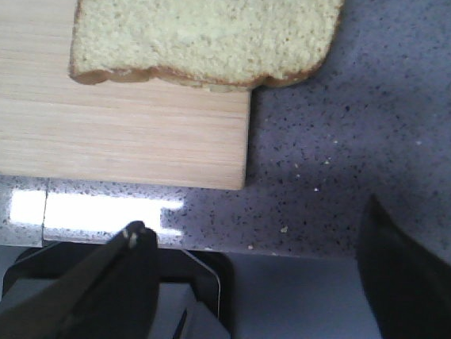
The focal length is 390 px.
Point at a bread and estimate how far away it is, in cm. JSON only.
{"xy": [215, 23], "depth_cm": 20.8}
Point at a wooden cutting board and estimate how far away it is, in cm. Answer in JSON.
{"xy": [156, 132], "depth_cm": 22.0}
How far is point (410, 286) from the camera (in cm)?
8.3
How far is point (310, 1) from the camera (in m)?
0.210
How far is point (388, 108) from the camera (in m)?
0.242
